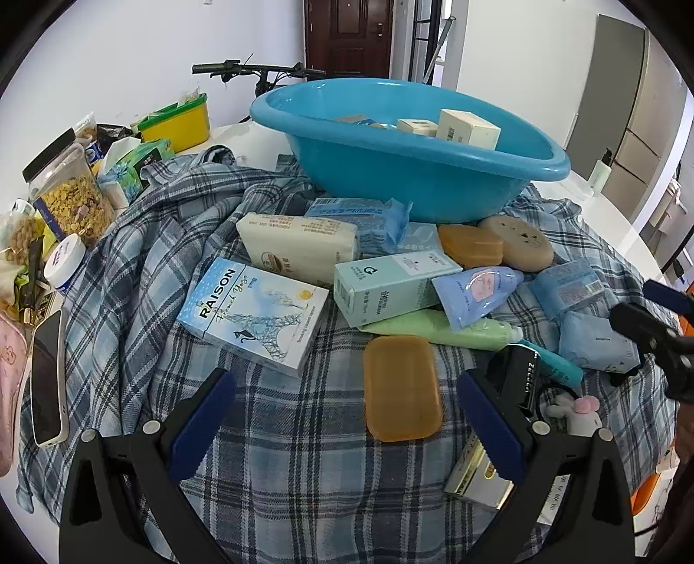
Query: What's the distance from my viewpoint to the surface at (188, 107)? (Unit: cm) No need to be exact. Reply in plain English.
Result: The distance from the camera to the surface at (188, 107) is 32 centimeters.
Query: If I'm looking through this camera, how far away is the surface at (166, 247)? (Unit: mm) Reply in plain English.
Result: The range from the camera to the surface at (166, 247) is 178 millimeters.
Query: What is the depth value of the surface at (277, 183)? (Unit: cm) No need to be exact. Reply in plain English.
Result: From the viewpoint of this photo, the surface at (277, 183) is 23 centimeters away.
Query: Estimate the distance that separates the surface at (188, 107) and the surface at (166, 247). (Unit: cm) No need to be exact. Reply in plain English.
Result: The distance separating the surface at (188, 107) and the surface at (166, 247) is roughly 34 centimeters.
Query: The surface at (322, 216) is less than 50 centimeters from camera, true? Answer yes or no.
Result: Yes.
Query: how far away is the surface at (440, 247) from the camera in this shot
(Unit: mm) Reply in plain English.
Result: From the lens, the surface at (440, 247) is about 194 millimeters away.
